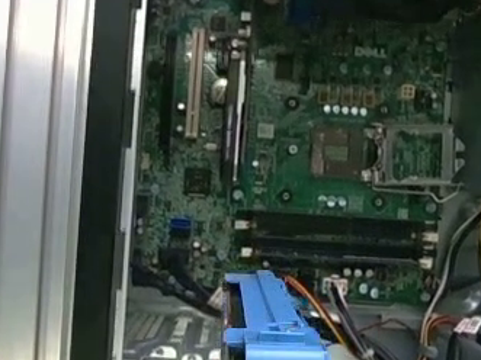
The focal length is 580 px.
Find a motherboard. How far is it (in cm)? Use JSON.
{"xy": [298, 145], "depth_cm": 46.5}
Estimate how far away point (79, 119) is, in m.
0.48
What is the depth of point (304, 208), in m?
0.46
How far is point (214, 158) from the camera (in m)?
0.46
